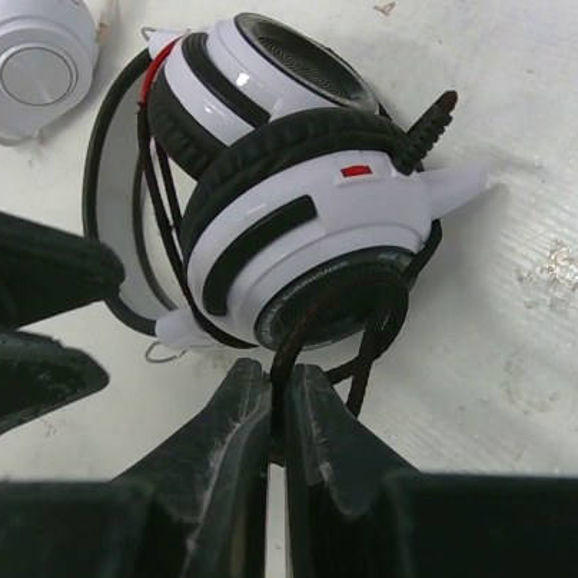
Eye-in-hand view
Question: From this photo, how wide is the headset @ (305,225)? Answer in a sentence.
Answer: The real width of the headset @ (305,225) is roughly 134 millimeters.

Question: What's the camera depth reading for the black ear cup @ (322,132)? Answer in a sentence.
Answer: Judging by eye, the black ear cup @ (322,132) is 204 millimeters from the camera.

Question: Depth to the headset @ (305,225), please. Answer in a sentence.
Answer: The distance from the camera to the headset @ (305,225) is 201 millimeters.

